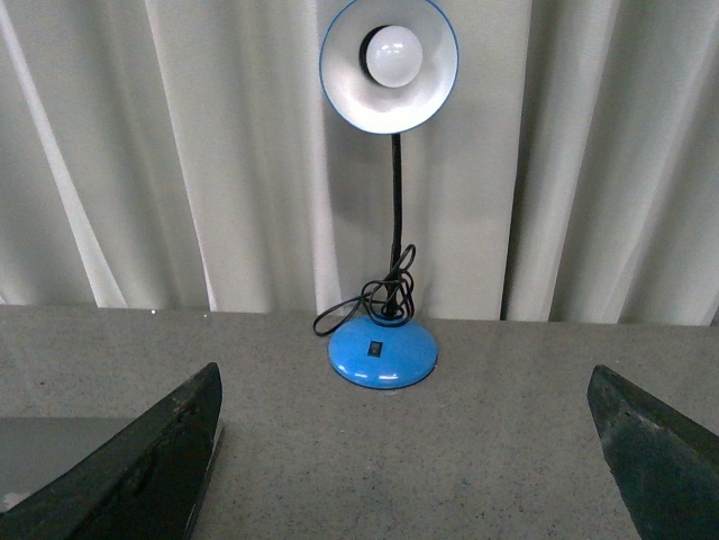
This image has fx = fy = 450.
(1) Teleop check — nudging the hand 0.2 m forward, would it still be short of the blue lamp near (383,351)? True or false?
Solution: True
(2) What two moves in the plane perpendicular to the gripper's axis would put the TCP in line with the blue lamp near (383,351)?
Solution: 0.019 m right; 0.278 m down
